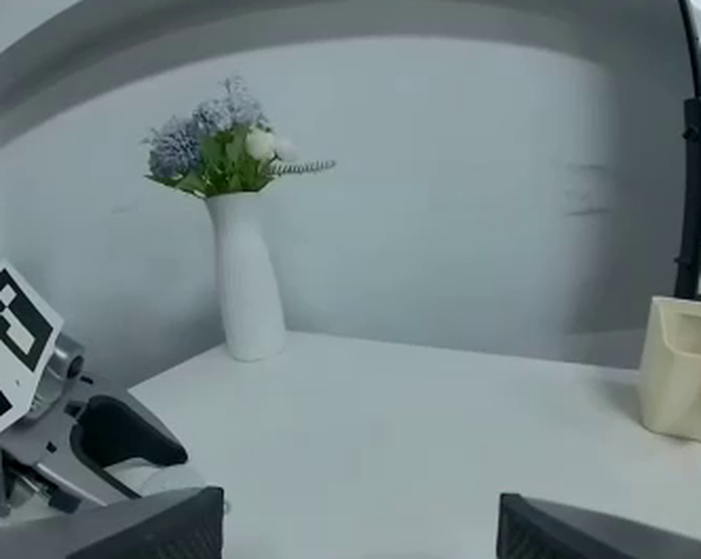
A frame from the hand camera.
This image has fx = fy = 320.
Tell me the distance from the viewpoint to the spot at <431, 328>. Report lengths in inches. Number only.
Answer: 28.2
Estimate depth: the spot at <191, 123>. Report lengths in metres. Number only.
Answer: 0.321
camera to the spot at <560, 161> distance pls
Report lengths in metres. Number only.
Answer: 0.640
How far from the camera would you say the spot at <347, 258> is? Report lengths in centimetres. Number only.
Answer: 68.9
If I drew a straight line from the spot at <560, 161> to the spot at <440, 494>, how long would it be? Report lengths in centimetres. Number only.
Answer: 74.8
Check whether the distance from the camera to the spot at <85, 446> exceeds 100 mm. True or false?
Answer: true
